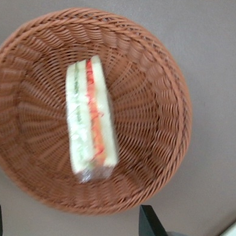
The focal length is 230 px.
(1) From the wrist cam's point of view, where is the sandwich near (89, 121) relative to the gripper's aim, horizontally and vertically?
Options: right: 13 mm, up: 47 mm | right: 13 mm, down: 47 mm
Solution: right: 13 mm, up: 47 mm
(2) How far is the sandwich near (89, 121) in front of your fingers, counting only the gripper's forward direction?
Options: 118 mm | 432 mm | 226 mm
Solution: 118 mm
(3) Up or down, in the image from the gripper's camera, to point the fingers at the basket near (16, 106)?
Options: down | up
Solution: up
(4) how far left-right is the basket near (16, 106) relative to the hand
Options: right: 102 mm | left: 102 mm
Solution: left: 102 mm
